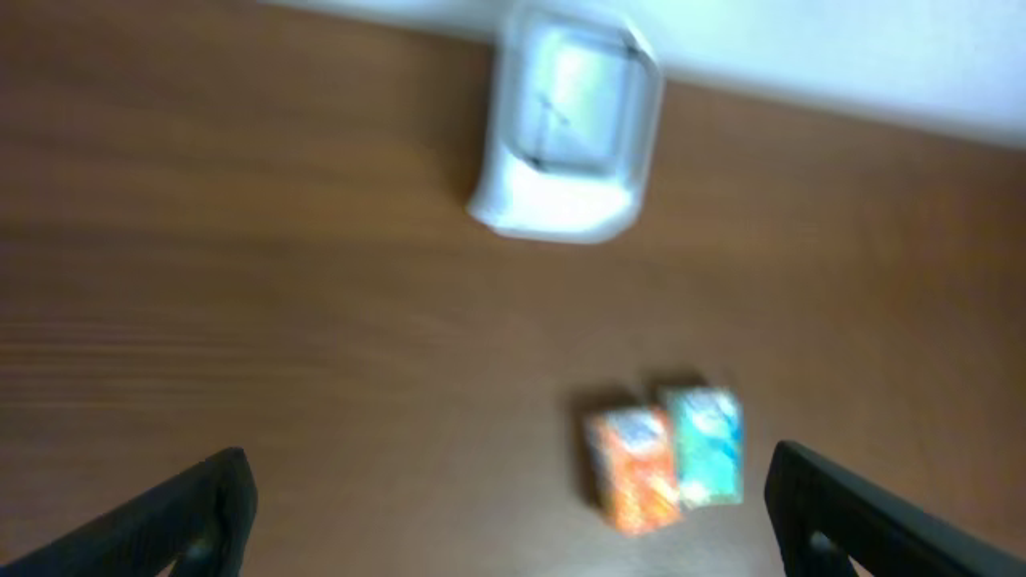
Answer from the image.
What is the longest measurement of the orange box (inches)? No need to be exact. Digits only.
3
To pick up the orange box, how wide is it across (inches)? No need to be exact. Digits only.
2
